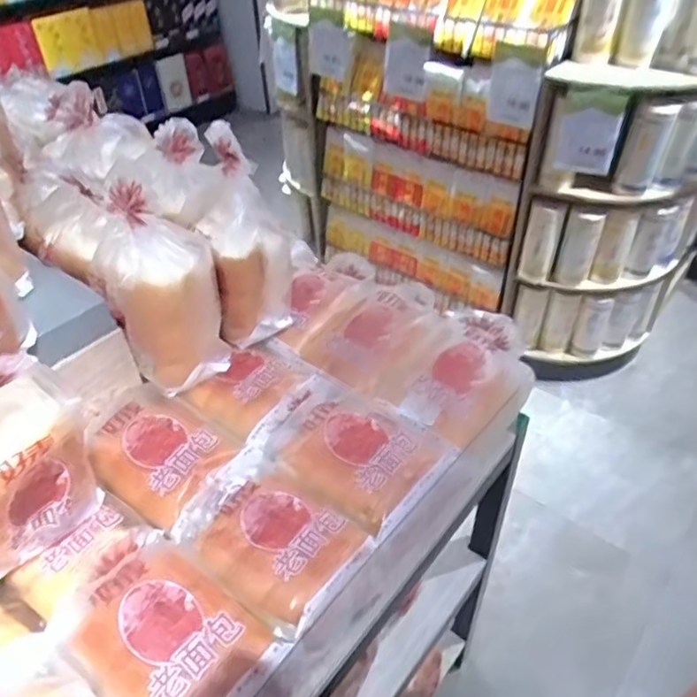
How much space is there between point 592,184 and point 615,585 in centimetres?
101.7

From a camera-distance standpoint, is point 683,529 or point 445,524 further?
point 683,529

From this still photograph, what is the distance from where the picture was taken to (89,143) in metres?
0.895

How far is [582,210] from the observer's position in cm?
164.2

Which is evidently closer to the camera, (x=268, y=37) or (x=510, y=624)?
(x=510, y=624)

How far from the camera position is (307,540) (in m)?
0.611

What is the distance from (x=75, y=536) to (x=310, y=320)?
1.351ft

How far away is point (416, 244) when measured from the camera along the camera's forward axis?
2.047 metres

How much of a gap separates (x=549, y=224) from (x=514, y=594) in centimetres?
98.9

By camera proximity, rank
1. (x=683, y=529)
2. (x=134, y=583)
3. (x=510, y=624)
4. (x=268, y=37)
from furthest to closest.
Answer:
1. (x=268, y=37)
2. (x=683, y=529)
3. (x=510, y=624)
4. (x=134, y=583)

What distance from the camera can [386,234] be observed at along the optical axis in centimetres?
210.5

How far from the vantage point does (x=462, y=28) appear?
163.3cm

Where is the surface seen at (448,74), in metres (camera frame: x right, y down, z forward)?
(0.281, -0.772, 1.700)

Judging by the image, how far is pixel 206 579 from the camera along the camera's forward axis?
589 mm

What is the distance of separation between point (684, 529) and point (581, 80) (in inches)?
48.00

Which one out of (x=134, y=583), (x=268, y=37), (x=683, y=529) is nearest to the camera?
(x=134, y=583)

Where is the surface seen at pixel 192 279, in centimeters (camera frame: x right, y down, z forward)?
(-18.2, -8.1, 70.4)

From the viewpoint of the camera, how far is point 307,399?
30.01 inches

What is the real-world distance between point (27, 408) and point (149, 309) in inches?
7.34

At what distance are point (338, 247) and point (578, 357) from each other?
38.20 inches

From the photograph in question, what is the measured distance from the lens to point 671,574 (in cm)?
150.1

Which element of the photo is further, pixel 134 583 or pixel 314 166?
pixel 314 166

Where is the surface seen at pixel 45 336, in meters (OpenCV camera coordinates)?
(-0.352, -0.014, 0.700)
